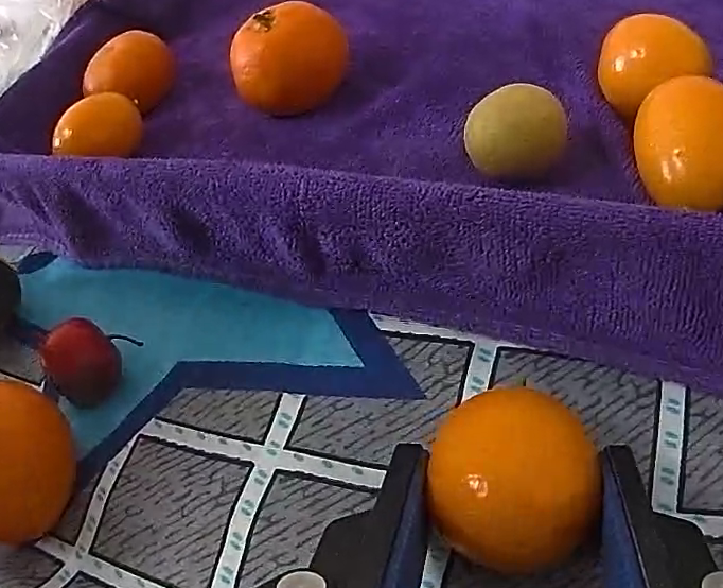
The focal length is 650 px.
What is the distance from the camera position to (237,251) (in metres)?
0.169

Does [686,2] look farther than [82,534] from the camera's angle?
Yes

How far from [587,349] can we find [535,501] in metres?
0.045

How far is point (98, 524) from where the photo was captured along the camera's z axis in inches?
5.65

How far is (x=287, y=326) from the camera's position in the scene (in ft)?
0.548

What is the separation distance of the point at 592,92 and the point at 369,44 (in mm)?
101

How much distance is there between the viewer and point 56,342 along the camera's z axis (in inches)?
6.36

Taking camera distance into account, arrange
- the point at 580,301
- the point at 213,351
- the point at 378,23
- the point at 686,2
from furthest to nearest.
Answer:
the point at 378,23 → the point at 686,2 → the point at 213,351 → the point at 580,301

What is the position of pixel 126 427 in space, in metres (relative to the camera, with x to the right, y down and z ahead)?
(-0.063, 0.034, 0.162)

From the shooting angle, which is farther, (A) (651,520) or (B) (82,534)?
(B) (82,534)

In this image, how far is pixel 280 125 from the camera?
224 mm

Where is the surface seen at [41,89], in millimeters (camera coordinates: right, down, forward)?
(-149, -89, 260)

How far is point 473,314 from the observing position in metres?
0.145

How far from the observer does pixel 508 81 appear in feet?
0.676

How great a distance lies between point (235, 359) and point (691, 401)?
0.360 feet

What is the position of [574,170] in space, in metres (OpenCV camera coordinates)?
(0.057, -0.034, 0.169)

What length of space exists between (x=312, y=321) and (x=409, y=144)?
0.220 feet

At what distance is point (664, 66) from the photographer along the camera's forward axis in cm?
16.0

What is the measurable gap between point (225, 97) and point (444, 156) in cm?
10.9

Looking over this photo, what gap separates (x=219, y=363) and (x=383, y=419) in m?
0.049

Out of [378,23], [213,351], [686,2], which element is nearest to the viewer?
[213,351]

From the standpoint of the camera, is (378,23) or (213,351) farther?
(378,23)

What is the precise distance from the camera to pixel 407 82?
22.0 centimetres
